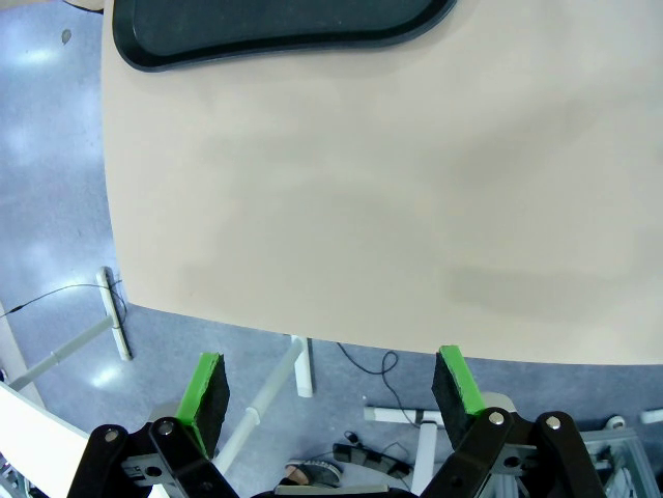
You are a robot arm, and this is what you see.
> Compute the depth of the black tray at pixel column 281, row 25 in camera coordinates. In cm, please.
21.3 cm.
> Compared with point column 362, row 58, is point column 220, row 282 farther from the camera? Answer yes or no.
Yes.
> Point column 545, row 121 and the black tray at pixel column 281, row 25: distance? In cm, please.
17.8 cm.
